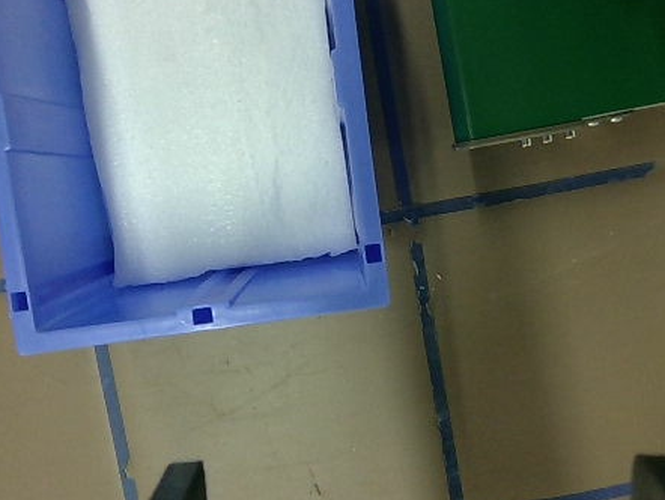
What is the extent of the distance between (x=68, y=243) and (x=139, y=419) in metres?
0.16

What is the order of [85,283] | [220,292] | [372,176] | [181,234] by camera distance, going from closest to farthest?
[372,176] → [220,292] → [85,283] → [181,234]

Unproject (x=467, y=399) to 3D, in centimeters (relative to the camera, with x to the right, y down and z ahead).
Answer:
(10.1, 11.2, 52.3)

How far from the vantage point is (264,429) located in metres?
0.53

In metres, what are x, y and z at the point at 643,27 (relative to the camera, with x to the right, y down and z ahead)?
(0.194, -0.139, 0.424)

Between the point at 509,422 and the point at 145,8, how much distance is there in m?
0.39

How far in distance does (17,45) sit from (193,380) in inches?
10.16

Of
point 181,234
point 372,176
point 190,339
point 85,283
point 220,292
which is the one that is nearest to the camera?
point 372,176

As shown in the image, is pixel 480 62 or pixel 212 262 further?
pixel 212 262

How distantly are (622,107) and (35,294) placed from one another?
1.193 ft

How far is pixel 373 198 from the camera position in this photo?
37.2 cm

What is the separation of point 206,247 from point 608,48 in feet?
0.96

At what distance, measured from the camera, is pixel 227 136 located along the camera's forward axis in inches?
18.65

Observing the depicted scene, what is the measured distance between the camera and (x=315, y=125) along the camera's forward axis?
1.548 feet

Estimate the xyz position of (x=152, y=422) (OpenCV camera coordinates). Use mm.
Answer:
(-133, 128, 528)

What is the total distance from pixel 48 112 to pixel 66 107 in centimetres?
2.6

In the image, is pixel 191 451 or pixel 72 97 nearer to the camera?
pixel 72 97

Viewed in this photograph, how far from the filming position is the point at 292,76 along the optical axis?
46.9 cm

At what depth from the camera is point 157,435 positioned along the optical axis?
0.53 m

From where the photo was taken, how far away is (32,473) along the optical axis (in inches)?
20.99

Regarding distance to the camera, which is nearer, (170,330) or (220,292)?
(170,330)

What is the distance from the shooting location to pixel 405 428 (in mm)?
526

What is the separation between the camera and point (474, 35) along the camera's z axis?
0.43 m
